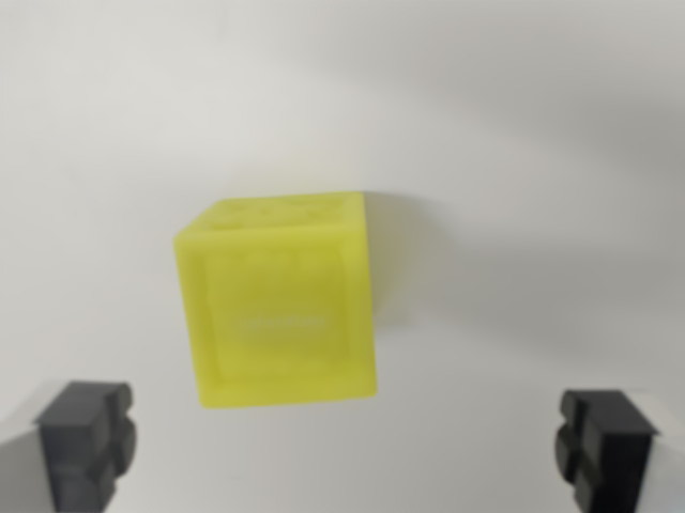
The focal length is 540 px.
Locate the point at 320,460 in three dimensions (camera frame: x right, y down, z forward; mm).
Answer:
(-13, 86, 230)

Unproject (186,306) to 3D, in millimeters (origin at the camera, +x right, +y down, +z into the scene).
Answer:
(-47, 14, 156)

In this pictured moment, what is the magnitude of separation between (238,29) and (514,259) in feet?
0.417

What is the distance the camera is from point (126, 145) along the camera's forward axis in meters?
0.190

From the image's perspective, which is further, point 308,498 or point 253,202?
point 308,498

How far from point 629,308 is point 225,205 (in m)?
0.158

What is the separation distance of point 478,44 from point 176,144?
10.9cm

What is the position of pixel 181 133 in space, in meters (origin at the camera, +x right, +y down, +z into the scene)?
(-0.059, -0.044, 0.189)

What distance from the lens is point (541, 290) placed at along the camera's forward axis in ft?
0.685

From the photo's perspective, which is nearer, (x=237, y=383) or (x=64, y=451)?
(x=64, y=451)

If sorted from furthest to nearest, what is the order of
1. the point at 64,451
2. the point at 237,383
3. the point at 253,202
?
the point at 253,202 → the point at 237,383 → the point at 64,451

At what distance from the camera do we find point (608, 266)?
206mm

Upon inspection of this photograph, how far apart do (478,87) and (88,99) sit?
0.437 feet

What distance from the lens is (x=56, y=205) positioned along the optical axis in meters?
0.196

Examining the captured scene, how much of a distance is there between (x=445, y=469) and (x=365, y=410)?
0.147 feet

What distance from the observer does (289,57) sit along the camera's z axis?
0.183 m

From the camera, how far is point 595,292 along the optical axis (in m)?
0.209

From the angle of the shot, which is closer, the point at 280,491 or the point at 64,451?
the point at 64,451

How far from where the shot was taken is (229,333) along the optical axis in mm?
159

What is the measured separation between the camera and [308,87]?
0.186m

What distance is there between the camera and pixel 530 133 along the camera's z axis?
0.628ft

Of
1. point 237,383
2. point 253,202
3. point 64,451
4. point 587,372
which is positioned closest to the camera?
point 64,451

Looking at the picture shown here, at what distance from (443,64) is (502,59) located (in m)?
0.020
